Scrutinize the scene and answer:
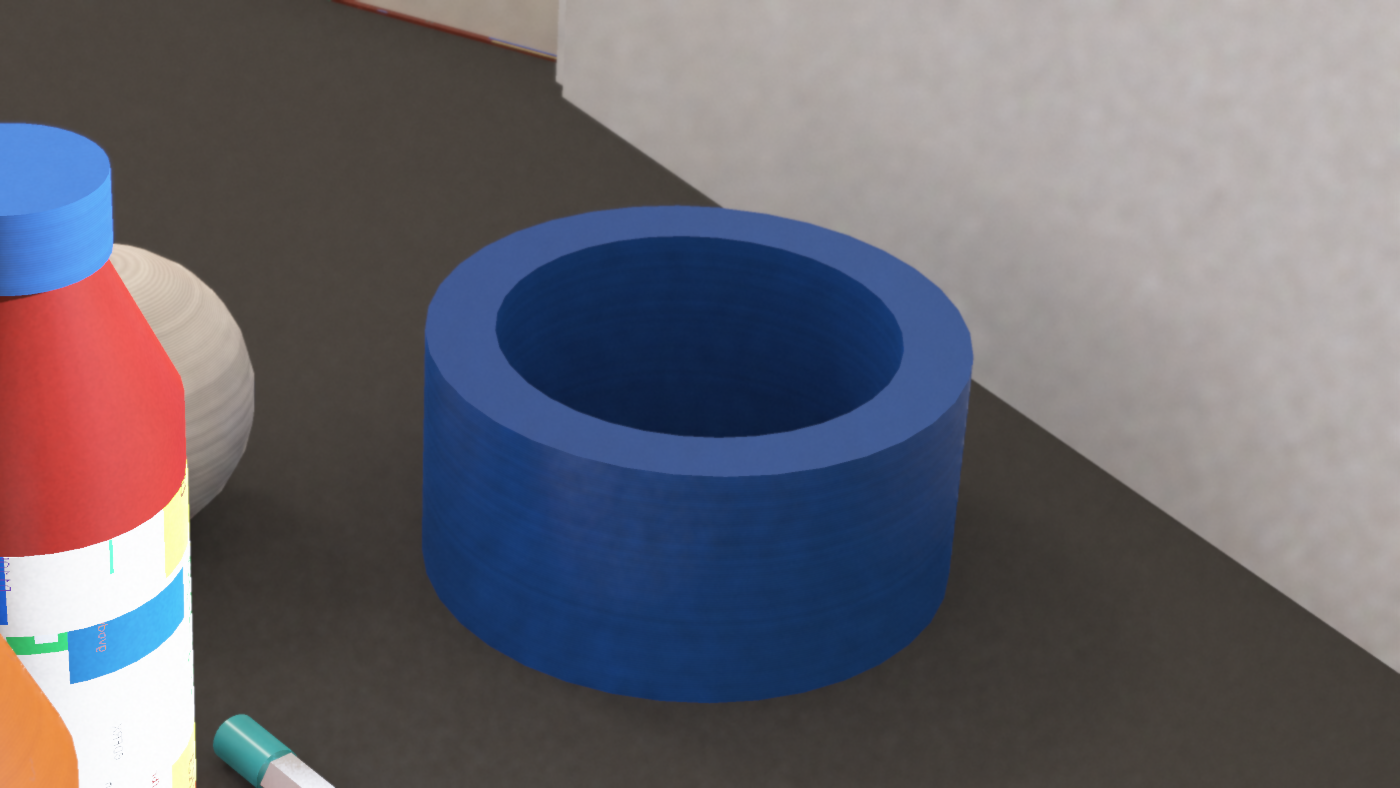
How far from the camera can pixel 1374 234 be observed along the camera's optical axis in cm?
58.6

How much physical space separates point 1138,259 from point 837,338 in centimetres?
6.1

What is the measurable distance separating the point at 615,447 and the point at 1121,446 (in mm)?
133

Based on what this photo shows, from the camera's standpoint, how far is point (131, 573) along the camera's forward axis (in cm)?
49.4

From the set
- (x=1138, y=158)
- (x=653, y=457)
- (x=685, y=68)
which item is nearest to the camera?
(x=653, y=457)

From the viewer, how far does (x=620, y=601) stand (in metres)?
0.58

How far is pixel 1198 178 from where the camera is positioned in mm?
620

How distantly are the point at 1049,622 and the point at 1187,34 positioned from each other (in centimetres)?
11.3

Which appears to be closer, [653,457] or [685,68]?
[653,457]

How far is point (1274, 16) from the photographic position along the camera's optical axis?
1.943 ft

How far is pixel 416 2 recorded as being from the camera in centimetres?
83.6

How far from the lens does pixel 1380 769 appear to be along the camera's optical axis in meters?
0.58

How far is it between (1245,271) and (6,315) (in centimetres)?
24.8

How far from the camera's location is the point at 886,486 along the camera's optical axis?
58.1cm

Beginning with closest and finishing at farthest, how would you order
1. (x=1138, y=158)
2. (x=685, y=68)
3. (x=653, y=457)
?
(x=653, y=457), (x=1138, y=158), (x=685, y=68)

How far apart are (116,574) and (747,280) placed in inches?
7.40

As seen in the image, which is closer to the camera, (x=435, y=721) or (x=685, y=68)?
(x=435, y=721)

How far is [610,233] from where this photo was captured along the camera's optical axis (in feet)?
2.10

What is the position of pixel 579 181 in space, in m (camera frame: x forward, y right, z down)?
(0.765, -0.028, -0.050)

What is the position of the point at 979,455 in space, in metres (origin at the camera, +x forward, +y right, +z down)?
(0.669, 0.057, 0.013)

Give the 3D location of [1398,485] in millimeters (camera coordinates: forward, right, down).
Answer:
(597, 127, 17)

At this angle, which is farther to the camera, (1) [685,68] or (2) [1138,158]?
(1) [685,68]

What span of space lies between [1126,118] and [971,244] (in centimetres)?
6.1
